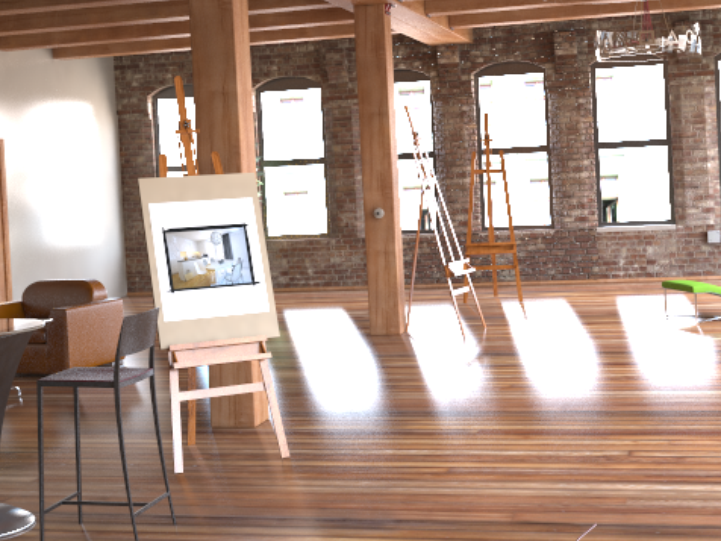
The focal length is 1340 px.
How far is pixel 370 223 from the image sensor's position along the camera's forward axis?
12.5 metres

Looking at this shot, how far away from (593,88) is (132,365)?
797cm

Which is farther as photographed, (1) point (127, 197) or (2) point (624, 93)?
(1) point (127, 197)

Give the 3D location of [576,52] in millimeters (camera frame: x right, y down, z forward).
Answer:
(2655, -2690, 16511)

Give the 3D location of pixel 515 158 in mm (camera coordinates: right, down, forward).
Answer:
(1978, -1436, 17171)

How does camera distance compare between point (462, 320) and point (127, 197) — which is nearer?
point (462, 320)

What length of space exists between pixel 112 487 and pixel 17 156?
9.28 meters

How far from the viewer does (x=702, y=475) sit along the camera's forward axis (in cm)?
658

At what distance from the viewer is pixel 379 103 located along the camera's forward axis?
1243 centimetres

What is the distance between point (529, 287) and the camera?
16714 mm

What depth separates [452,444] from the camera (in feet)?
24.7

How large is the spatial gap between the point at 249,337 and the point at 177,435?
0.67m

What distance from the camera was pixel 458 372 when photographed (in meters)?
10.2

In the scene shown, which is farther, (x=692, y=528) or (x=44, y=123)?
(x=44, y=123)

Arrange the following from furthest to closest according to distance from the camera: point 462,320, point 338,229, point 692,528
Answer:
point 338,229
point 462,320
point 692,528

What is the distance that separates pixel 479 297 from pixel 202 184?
855 cm

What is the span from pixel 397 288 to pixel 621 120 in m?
5.59

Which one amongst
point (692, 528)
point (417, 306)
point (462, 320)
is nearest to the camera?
point (692, 528)

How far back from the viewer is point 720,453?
7020 millimetres

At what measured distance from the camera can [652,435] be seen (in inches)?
297

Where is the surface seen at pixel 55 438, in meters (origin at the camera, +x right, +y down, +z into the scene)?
(-1.87, 1.03, 8.24)

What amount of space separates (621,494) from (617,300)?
8540mm

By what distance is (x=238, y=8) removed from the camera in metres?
8.21
